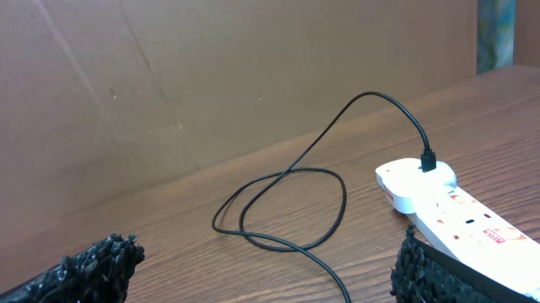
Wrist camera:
Projected onto the approach axis, the distance from the fingertips to the black plug comes to 189 mm.
The approach depth from the fingertips to the power strip at x=466, y=231 is about 129 mm.
The TCP must translate sideways to align with the black plug, by 170 mm right.
The side of the gripper that the power strip at x=466, y=231 is on is the right.
